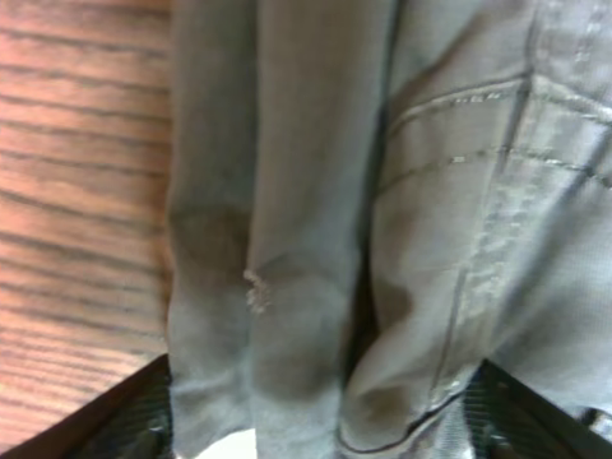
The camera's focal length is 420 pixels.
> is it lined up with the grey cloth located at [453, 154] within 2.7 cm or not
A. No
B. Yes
A
